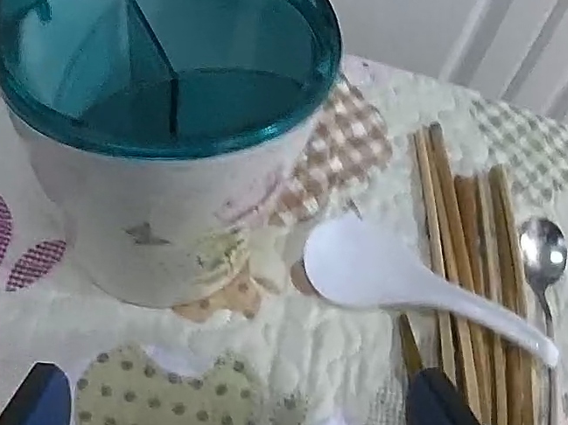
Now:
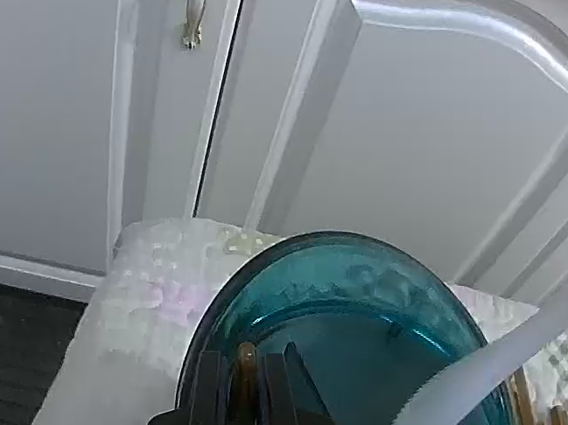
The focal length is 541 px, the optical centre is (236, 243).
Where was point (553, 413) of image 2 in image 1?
[483, 170]
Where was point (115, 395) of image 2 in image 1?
hidden
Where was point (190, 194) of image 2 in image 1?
hidden
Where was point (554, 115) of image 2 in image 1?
out of view
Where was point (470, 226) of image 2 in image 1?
[422, 64]
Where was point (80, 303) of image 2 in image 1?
hidden
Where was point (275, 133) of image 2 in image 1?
out of view
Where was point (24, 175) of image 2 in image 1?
out of view
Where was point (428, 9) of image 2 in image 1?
out of view
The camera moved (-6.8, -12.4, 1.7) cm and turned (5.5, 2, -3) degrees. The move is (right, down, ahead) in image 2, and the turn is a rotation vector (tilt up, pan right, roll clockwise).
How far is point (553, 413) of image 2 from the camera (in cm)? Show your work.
Same point in image 1: (483, 170)
Lens distortion: too large to triangulate
Estimated depth ≈ 31.1 cm
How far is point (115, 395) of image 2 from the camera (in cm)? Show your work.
Same point in image 1: hidden, so can't triangulate
Estimated depth ≈ 27.5 cm
